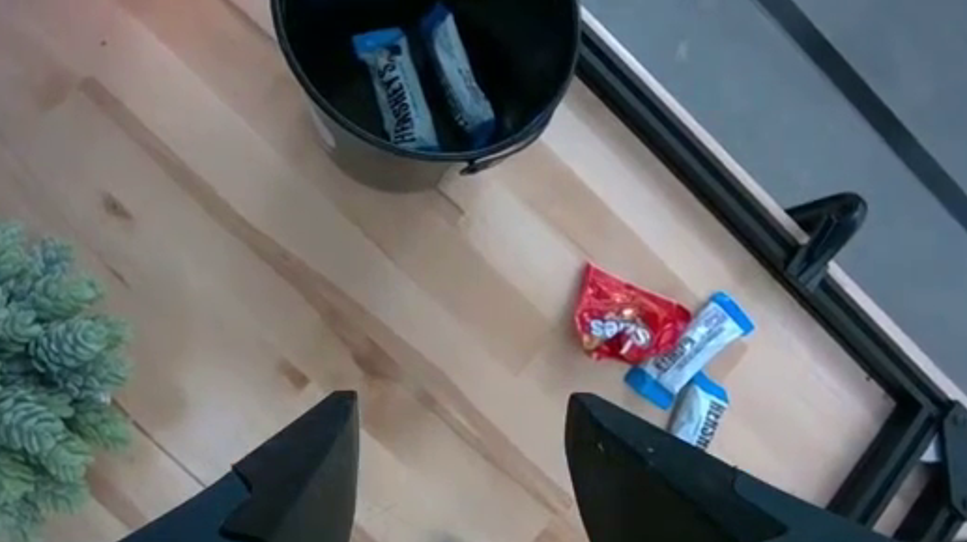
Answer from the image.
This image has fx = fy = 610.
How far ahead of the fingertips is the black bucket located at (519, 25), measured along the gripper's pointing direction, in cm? 28.3 centimeters
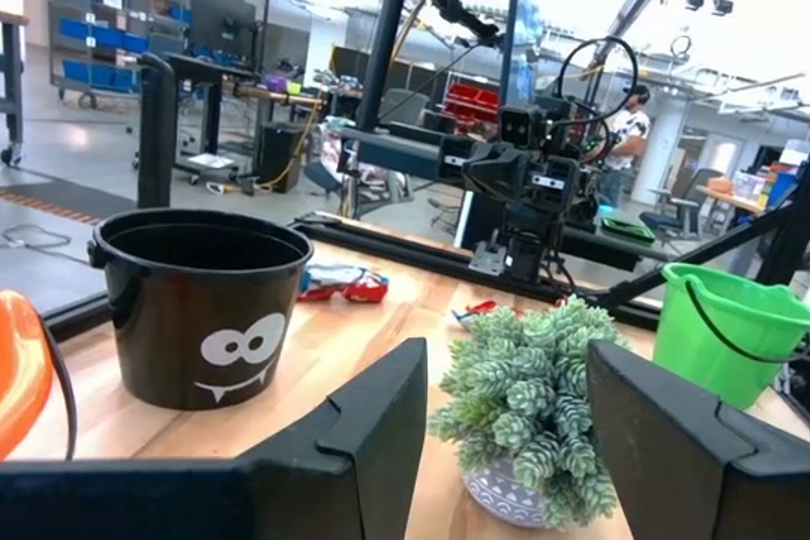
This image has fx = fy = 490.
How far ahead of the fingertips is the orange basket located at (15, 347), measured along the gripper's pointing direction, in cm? 5.0 centimeters
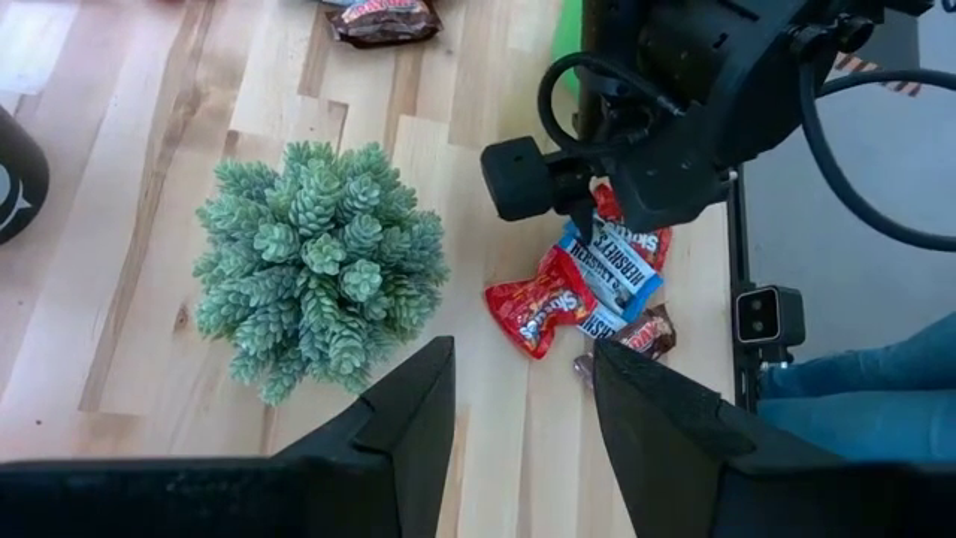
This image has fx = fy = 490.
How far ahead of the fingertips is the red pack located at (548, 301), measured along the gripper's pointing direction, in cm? 25.2 centimeters
